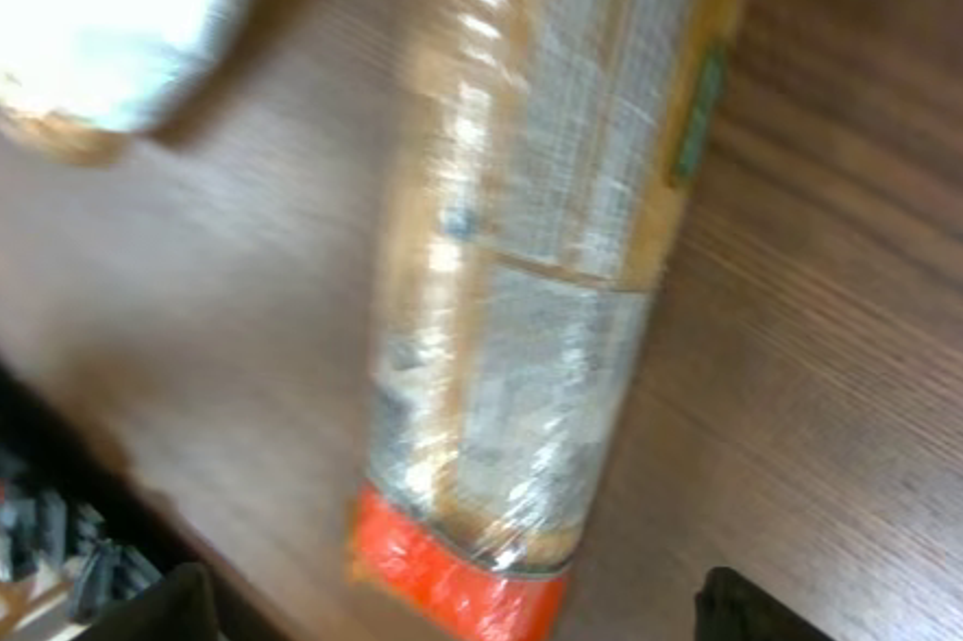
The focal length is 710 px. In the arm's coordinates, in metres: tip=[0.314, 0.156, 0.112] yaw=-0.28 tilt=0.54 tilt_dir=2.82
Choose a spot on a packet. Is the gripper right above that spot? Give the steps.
Packet: pixel (523, 325)
Where the gripper would land: (688, 318)
Offset right in the image: about -0.031 m
Offset up in the image: about 0.004 m
Image right, in the arm's axes = (cos(yaw), sin(yaw)) = (cos(-0.28), sin(-0.28)) = (0.961, -0.276)
Image up, in the arm's axes = (-sin(yaw), cos(yaw)) = (0.276, 0.961)
Move = offset right * image right + offset up * image up = -0.031 * (0.961, -0.276) + 0.004 * (0.276, 0.961) = (-0.029, 0.012) m
Target = tip + move = (0.314, 0.156) + (-0.029, 0.012) = (0.285, 0.168) m
Length of the move = sqrt((-0.029)^2 + 0.012^2) = 0.031 m
Lined up (within 0.02 m)? 0.031 >= 0.02, so no
